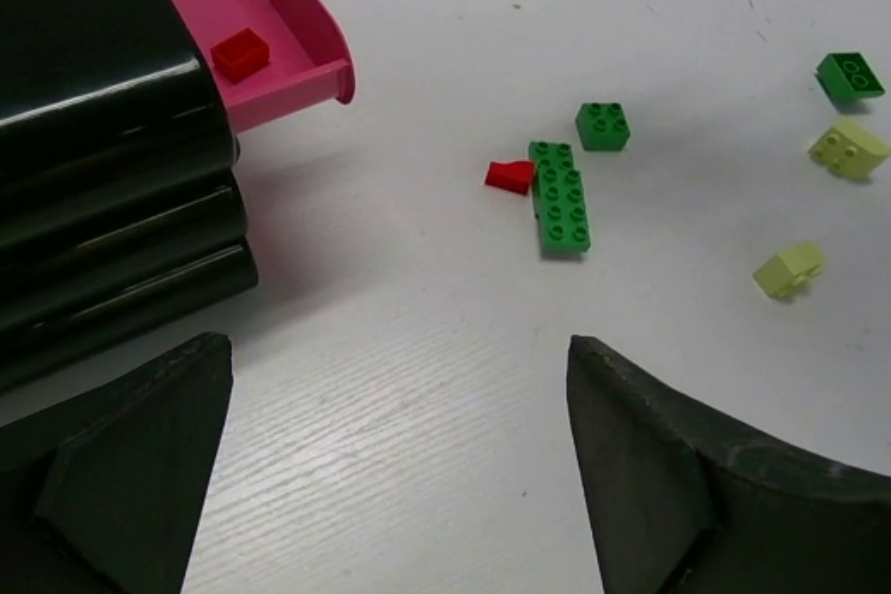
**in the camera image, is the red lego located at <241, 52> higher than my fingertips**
yes

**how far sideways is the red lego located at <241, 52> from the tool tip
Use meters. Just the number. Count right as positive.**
-0.086

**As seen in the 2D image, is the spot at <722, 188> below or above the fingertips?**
above

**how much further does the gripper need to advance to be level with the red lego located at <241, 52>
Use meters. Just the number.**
0.219

